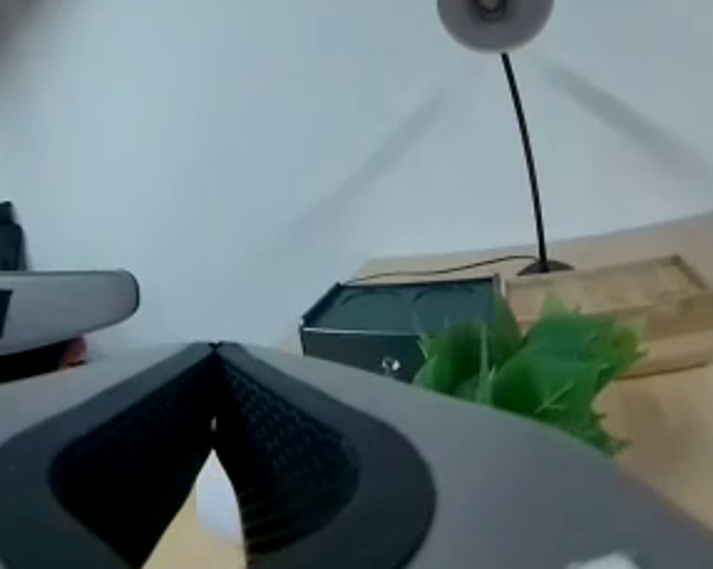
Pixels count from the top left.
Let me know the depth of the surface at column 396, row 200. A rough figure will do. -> Approximately 91 centimeters.
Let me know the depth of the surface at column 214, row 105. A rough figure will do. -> Approximately 96 centimeters.
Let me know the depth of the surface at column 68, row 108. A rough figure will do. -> Approximately 119 centimeters.
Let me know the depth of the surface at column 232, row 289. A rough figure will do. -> Approximately 120 centimeters.
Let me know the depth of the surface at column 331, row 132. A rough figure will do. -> Approximately 89 centimeters.
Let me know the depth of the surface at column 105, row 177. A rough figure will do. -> Approximately 125 centimeters.
